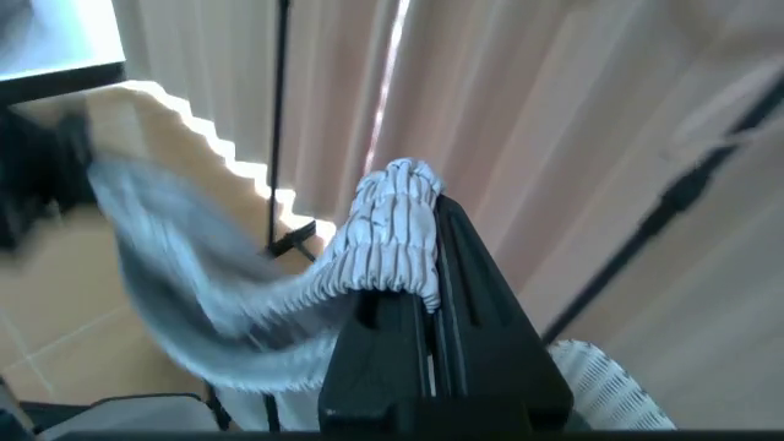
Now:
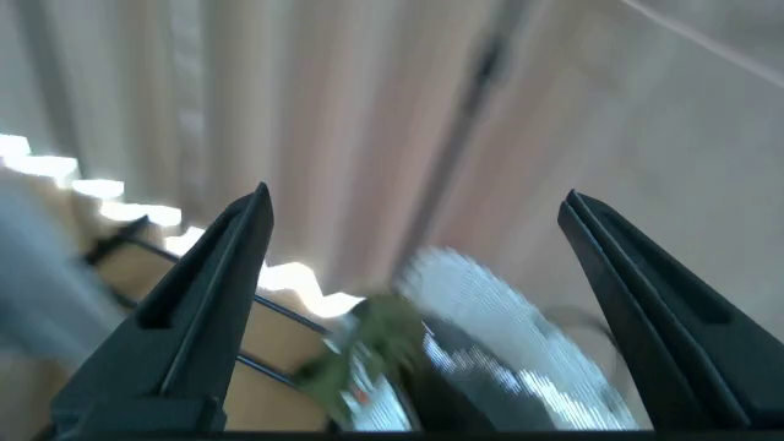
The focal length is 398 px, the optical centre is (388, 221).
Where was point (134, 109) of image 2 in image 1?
[326, 144]
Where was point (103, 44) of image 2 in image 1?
[317, 93]
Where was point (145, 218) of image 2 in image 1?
[313, 227]
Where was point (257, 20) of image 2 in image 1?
[446, 90]
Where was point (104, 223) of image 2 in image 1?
[280, 226]
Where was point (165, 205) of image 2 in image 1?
[329, 221]
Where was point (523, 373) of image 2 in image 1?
out of view
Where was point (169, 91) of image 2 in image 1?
[357, 134]
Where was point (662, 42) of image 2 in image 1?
out of view
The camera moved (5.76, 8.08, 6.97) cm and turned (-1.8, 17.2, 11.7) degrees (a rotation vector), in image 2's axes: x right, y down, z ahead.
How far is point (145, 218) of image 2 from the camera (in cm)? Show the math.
Match in image 1: (313, 227)
Lens distortion: small
Without the rotation = (313, 227) rotated by (1.8, -17.2, -11.7) degrees = (180, 244)
Disparity in x = 180 - 145 = 35 px
Pixels from centre = 180 - 388 = -208 px
Depth = (focal length × move right - pixels from centre × move ahead) / disparity = (398 × 5.76 - (-208) × 6.97) / 35 = (2292.48 - (-1449.76)) / 35 = 3742.24 / 35 = 106.9 cm
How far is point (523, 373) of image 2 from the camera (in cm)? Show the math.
Match in image 1: out of view, so can't triangulate
Estimated depth ≈ 69.0 cm
